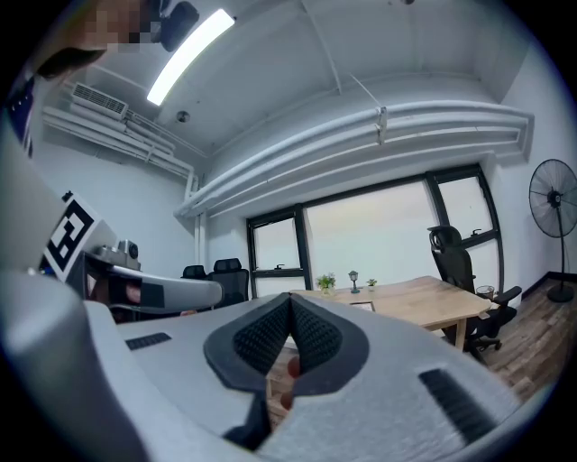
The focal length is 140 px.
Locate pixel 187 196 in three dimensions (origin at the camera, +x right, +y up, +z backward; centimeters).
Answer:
(-167.5, 49.7, -184.3)

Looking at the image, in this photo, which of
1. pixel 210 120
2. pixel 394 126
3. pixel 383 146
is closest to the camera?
pixel 394 126

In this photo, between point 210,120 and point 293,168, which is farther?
point 210,120

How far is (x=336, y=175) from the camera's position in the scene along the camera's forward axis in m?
1.347

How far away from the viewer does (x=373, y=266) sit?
1.355m

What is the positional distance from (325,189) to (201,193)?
153.7cm

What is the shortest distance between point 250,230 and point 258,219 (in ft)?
0.745

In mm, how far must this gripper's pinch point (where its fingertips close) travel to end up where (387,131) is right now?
1400

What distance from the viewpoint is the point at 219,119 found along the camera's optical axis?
65.92 inches

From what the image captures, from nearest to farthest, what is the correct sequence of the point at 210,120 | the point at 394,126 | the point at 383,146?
the point at 394,126 < the point at 383,146 < the point at 210,120

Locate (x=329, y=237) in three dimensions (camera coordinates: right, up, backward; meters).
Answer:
(0.472, -0.131, -1.639)

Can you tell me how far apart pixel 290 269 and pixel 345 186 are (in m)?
1.226

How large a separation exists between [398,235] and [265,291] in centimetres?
190.6

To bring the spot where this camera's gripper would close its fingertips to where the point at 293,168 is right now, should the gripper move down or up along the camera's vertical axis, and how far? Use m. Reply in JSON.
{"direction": "up", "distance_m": 0.656}

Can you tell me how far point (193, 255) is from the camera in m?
2.122

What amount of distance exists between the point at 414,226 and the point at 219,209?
2756mm

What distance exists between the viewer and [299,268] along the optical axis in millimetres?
1674

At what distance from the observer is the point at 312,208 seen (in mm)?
1793

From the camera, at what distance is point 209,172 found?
7.563 feet

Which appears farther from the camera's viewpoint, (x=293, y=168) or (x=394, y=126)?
(x=293, y=168)

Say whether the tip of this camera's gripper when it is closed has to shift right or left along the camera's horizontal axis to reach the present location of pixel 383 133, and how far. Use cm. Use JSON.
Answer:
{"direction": "right", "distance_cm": 77.3}

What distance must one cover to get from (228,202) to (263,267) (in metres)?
1.136

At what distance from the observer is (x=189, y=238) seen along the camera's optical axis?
214.0 cm

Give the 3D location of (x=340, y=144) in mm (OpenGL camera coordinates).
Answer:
(429, 721, -1046)

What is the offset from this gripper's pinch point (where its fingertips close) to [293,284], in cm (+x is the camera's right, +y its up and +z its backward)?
(3.5, -71.0, -161.0)

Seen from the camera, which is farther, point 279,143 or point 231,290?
point 231,290

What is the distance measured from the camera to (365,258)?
1.410 metres
